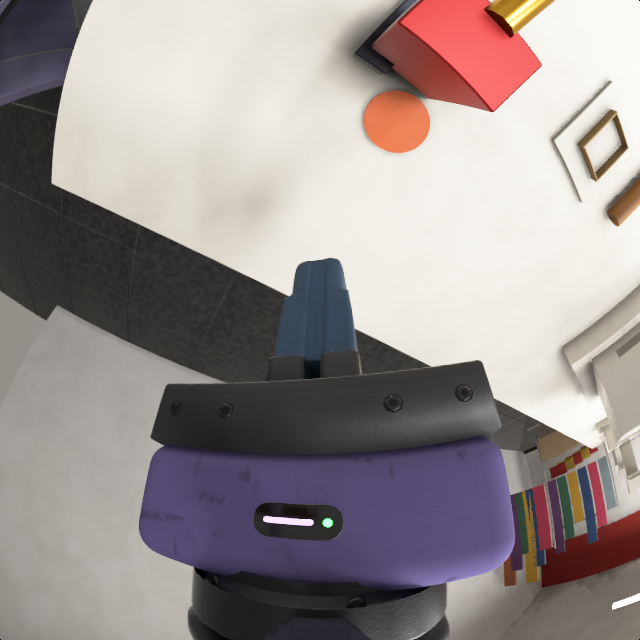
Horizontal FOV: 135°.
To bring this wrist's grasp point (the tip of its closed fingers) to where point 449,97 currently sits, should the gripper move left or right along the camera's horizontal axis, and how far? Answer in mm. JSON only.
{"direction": "right", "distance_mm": 99}

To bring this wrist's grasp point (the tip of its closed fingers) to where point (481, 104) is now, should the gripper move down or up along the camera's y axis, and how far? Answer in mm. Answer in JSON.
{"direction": "up", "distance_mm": 120}

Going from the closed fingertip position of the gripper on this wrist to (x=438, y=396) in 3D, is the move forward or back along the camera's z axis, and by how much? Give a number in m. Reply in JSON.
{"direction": "back", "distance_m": 0.072}

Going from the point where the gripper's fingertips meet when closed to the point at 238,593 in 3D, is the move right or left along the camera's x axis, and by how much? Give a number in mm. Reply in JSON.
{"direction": "left", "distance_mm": 19}

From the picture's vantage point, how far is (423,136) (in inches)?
8.87

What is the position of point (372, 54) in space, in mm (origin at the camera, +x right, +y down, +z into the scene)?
(46, -231, 153)

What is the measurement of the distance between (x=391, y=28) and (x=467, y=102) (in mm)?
74

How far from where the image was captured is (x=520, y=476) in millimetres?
4574

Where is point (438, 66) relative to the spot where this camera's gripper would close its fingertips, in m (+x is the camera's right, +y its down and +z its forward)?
(0.070, -0.141, -0.027)

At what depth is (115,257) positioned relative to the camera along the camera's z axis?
4.157 ft

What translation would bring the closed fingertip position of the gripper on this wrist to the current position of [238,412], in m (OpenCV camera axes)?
(-0.024, 0.038, -0.064)

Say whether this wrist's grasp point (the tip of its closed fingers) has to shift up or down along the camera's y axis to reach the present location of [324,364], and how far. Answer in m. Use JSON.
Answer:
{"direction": "down", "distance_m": 0.027}

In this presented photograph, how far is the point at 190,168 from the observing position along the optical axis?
259 millimetres

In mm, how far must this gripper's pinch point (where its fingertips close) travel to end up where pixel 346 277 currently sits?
256

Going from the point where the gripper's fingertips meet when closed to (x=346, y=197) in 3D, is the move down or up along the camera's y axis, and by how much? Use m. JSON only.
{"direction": "up", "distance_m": 0.127}

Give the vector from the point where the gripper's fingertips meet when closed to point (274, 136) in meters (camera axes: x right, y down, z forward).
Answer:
(-0.050, -0.178, 0.107)

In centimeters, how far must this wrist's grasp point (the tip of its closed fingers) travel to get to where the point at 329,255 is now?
23.4

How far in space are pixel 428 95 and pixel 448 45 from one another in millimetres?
123

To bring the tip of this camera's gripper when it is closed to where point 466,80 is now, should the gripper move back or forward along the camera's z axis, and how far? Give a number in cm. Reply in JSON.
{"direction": "back", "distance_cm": 3.3}

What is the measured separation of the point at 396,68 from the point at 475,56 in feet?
0.385
